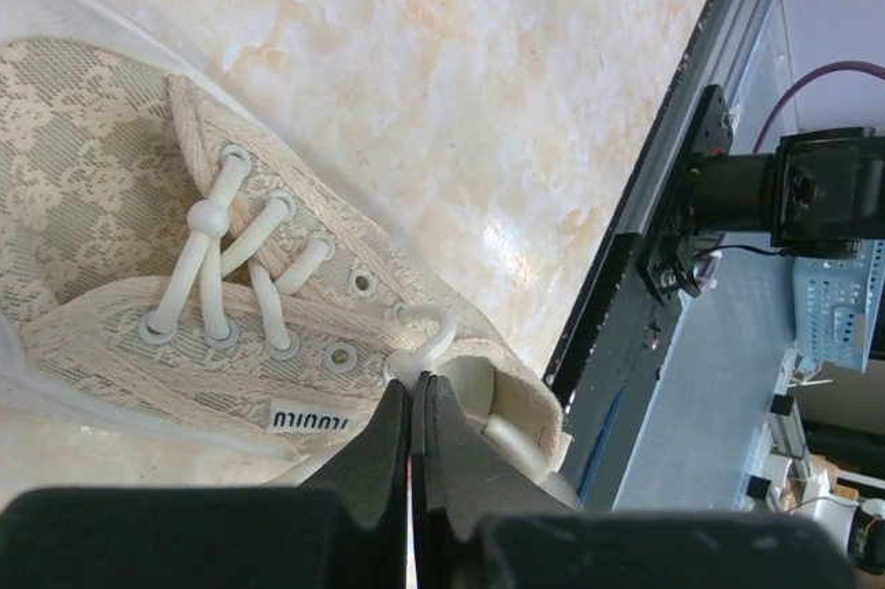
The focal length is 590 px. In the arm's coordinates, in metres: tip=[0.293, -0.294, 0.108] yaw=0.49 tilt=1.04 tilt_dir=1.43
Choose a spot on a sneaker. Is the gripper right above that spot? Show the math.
Sneaker: pixel (136, 280)
Going straight down, the gripper lands at: (365, 377)
Offset right in the picture ~ -0.053 m
Offset up in the picture ~ 0.027 m
Picture right, in the arm's axes = (cos(yaw), sin(yaw)) = (cos(0.49), sin(0.49)) = (0.882, 0.471)
Picture up, in the arm's axes = (-sin(yaw), cos(yaw)) = (-0.471, 0.882)
Move = offset right * picture right + offset up * picture up = -0.053 * (0.882, 0.471) + 0.027 * (-0.471, 0.882) = (-0.059, -0.001) m
New position = tip + move = (0.293, -0.294) + (-0.059, -0.001) = (0.234, -0.295) m
Length of the move = sqrt((-0.059)**2 + (-0.001)**2) = 0.059 m
Lined up (within 0.02 m)? 0.059 >= 0.02, so no
